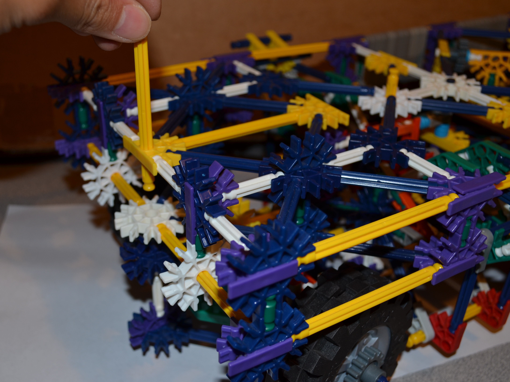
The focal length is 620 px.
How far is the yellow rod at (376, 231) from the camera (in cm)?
24.7
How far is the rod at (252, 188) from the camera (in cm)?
27.3
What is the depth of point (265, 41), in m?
0.468
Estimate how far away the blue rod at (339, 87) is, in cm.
38.0
